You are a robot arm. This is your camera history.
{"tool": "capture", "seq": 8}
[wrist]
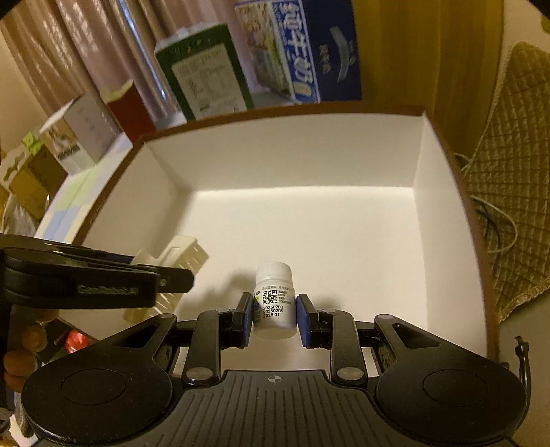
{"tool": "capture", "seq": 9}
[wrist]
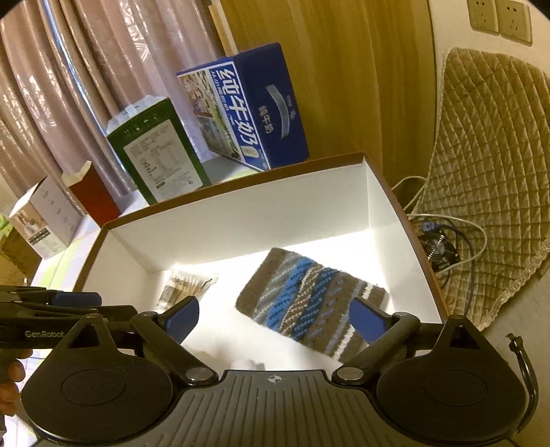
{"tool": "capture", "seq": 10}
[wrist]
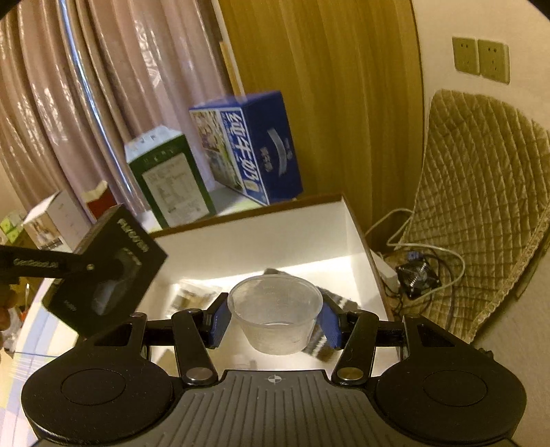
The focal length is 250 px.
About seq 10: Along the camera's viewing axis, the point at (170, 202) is 503 millimetres out.
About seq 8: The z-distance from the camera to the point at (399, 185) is 287 millimetres.
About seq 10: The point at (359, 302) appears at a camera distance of 326 millimetres.
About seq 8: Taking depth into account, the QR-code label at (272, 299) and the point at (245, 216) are 200 millimetres apart.
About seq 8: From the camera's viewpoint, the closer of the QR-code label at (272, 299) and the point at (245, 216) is the QR-code label at (272, 299).
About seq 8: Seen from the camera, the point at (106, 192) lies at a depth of 249 millimetres.
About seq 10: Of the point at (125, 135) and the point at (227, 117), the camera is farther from the point at (125, 135).
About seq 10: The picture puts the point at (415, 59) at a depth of 510 millimetres.
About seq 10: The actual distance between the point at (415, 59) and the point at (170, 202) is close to 749 millimetres.
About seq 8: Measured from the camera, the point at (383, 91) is 502 millimetres away.
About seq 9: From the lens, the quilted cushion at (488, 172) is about 398 millimetres away.
